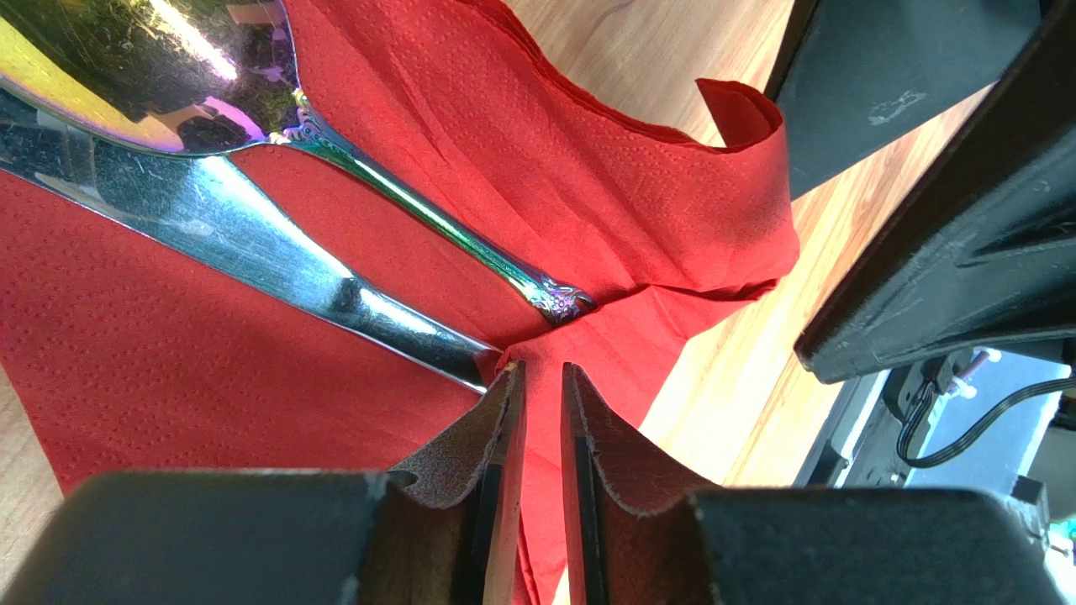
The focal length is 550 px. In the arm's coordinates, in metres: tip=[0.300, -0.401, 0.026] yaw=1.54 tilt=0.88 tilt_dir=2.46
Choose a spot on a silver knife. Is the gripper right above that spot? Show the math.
Silver knife: pixel (253, 240)
Going straight down, the gripper lands at: (515, 363)
Error right in the image ~ -0.066 m
Error up in the image ~ 0.040 m
Image right, in the arm's axes = (cos(yaw), sin(yaw)) = (cos(1.54), sin(1.54)) = (0.031, 1.000)
Image up, in the arm's axes = (-sin(yaw), cos(yaw)) = (-1.000, 0.031)
Move = error right * image right + error up * image up = -0.066 * (0.031, 1.000) + 0.040 * (-1.000, 0.031) = (-0.042, -0.065) m
Target = tip + move = (0.300, -0.401) + (-0.042, -0.065) = (0.258, -0.466) m
Length of the move = sqrt((-0.042)**2 + (-0.065)**2) = 0.077 m
Lined up (within 0.02 m)? 0.077 >= 0.02, so no
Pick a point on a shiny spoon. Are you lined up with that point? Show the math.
Shiny spoon: pixel (152, 70)
Going straight down, the gripper lands at: (515, 363)
Error right in the image ~ -0.079 m
Error up in the image ~ 0.070 m
Image right, in the arm's axes = (cos(yaw), sin(yaw)) = (cos(1.54), sin(1.54)) = (0.031, 1.000)
Image up, in the arm's axes = (-sin(yaw), cos(yaw)) = (-1.000, 0.031)
Move = error right * image right + error up * image up = -0.079 * (0.031, 1.000) + 0.070 * (-1.000, 0.031) = (-0.072, -0.077) m
Target = tip + move = (0.300, -0.401) + (-0.072, -0.077) = (0.228, -0.478) m
Length of the move = sqrt((-0.072)**2 + (-0.077)**2) = 0.105 m
Lined up (within 0.02 m)? 0.105 >= 0.02, so no
